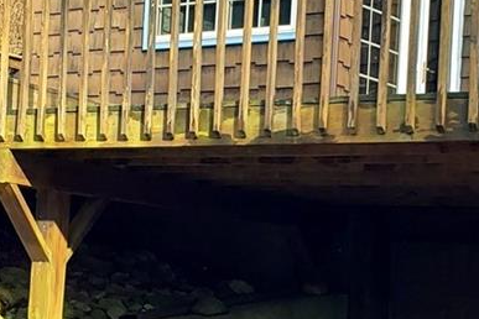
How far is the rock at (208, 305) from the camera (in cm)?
963.3
